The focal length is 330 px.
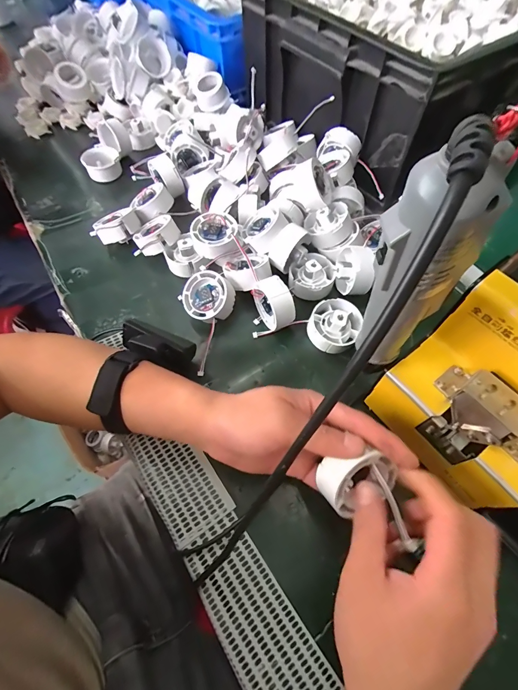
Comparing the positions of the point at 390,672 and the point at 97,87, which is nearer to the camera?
the point at 390,672

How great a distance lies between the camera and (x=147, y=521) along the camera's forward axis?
450mm

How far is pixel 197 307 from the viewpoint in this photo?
0.365 meters

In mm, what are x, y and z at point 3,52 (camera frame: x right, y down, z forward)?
(-406, -464, 525)

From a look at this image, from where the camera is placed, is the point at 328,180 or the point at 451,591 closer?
the point at 451,591

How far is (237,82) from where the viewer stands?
567mm

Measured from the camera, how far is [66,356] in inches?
11.57

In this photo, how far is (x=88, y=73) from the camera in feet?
1.938

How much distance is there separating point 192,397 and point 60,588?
0.304m

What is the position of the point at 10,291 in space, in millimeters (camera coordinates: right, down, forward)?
(-542, -118, 721)

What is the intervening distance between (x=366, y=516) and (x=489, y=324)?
0.505 ft

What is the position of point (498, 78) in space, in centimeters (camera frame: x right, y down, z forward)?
(27.7, -30.8, 38.1)

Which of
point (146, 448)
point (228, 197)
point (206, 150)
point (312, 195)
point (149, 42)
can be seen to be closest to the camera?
point (146, 448)

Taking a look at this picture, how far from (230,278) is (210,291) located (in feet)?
0.090

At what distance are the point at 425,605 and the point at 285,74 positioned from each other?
61.1 cm

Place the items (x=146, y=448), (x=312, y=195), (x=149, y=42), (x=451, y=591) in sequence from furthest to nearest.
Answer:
(x=149, y=42) > (x=312, y=195) > (x=146, y=448) > (x=451, y=591)

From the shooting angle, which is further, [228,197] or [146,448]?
[228,197]

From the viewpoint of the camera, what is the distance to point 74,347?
0.301 metres

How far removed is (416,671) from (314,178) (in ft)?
1.331

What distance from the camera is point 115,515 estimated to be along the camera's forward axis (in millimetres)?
448

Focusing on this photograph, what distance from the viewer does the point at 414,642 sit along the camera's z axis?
17.0 centimetres

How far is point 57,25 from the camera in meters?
0.691

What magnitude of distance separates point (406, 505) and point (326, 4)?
605mm
